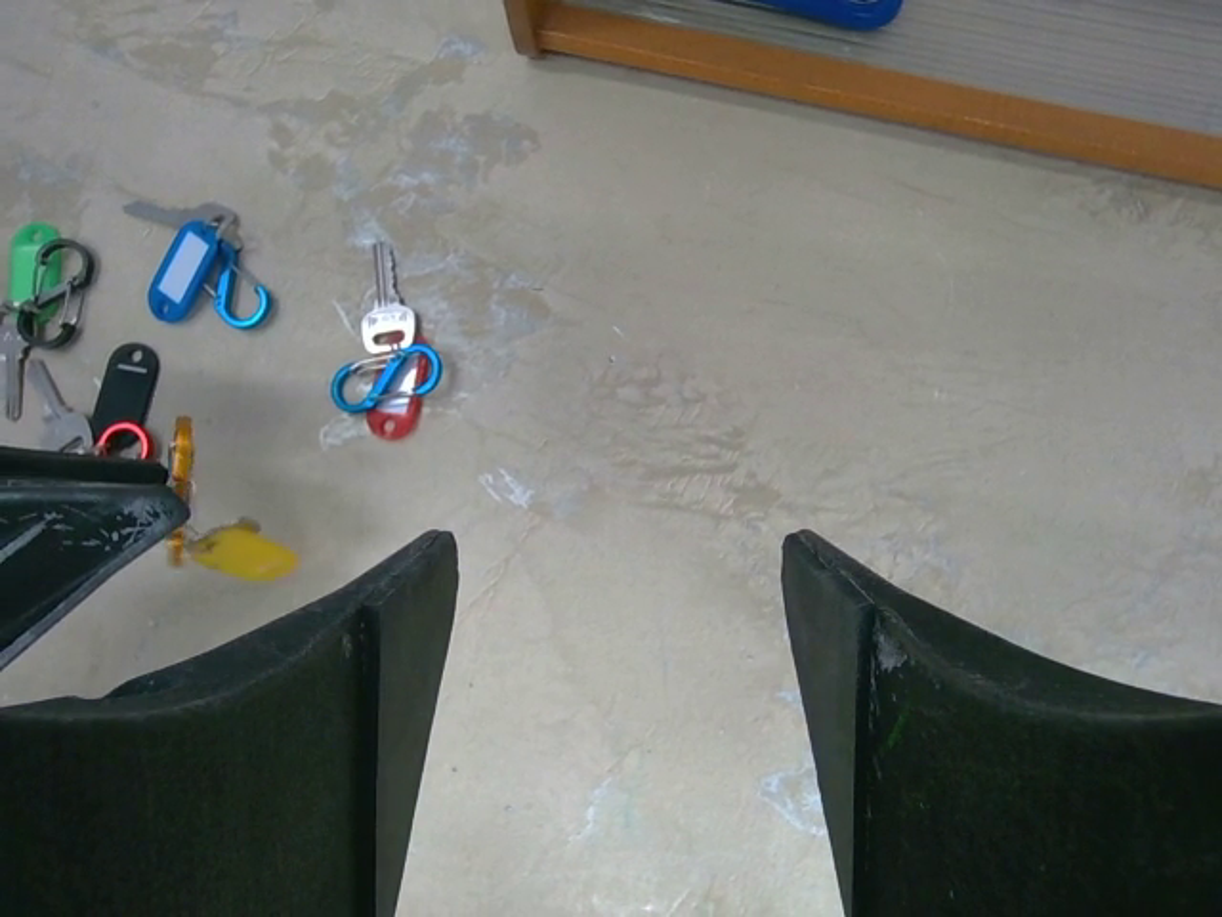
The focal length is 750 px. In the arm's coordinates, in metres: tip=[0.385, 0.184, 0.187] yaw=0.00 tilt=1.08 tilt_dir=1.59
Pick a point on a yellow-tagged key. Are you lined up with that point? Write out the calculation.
Yellow-tagged key: pixel (235, 549)
Spot straight below the gripper: (637, 581)
Offset right in the image ≈ -0.164 m
Offset up in the image ≈ 0.013 m
Image right, in the arm's axes = (cos(yaw), sin(yaw)) = (cos(0.00), sin(0.00)) = (1.000, 0.000)
Image up, in the arm's axes = (-sin(yaw), cos(yaw)) = (0.000, 1.000)
Move = offset right × image right + offset up × image up = -0.164 × (1.000, 0.000) + 0.013 × (0.000, 1.000) = (-0.164, 0.013) m
New position = tip + move = (0.385, 0.184) + (-0.164, 0.013) = (0.221, 0.197) m
Length of the move = √((-0.164)² + 0.013²) = 0.165 m
Lined up (within 0.02 m)? 0.165 ≥ 0.02, so no
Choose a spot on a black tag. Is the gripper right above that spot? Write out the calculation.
Black tag: pixel (128, 383)
Spot straight below the gripper: (637, 581)
Offset right in the image ≈ -0.226 m
Offset up in the image ≈ 0.089 m
Image right, in the arm's axes = (cos(yaw), sin(yaw)) = (cos(0.00), sin(0.00)) = (1.000, 0.000)
Image up, in the arm's axes = (-sin(yaw), cos(yaw)) = (0.000, 1.000)
Move = offset right × image right + offset up × image up = -0.226 × (1.000, 0.000) + 0.089 × (0.000, 1.000) = (-0.226, 0.089) m
New position = tip + move = (0.385, 0.184) + (-0.226, 0.089) = (0.159, 0.273) m
Length of the move = √((-0.226)² + 0.089²) = 0.243 m
Lined up (within 0.02 m)? 0.243 ≥ 0.02, so no
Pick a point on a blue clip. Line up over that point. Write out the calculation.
Blue clip: pixel (392, 363)
Spot straight below the gripper: (637, 581)
Offset right in the image ≈ -0.104 m
Offset up in the image ≈ 0.093 m
Image right, in the arm's axes = (cos(yaw), sin(yaw)) = (cos(0.00), sin(0.00)) = (1.000, 0.000)
Image up, in the arm's axes = (-sin(yaw), cos(yaw)) = (0.000, 1.000)
Move = offset right × image right + offset up × image up = -0.104 × (1.000, 0.000) + 0.093 × (0.000, 1.000) = (-0.104, 0.093) m
New position = tip + move = (0.385, 0.184) + (-0.104, 0.093) = (0.281, 0.277) m
Length of the move = √((-0.104)² + 0.093²) = 0.140 m
Already lined up (within 0.02 m)? 0.140 ≥ 0.02, so no
